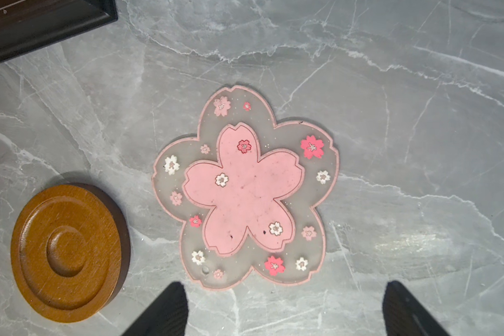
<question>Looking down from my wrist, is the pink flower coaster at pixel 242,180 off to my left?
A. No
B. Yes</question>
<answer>B. Yes</answer>
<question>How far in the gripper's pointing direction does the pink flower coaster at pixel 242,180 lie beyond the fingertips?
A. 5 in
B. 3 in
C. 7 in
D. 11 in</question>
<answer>A. 5 in</answer>
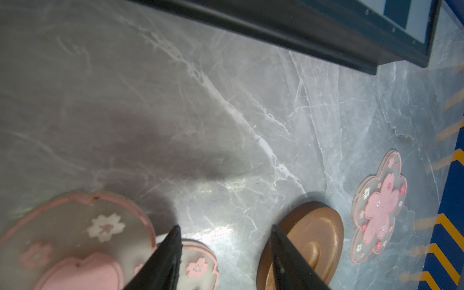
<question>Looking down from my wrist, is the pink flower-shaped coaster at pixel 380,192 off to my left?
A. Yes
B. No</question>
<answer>B. No</answer>
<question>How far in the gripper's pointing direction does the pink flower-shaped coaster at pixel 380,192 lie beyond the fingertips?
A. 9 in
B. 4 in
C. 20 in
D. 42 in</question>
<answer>B. 4 in</answer>
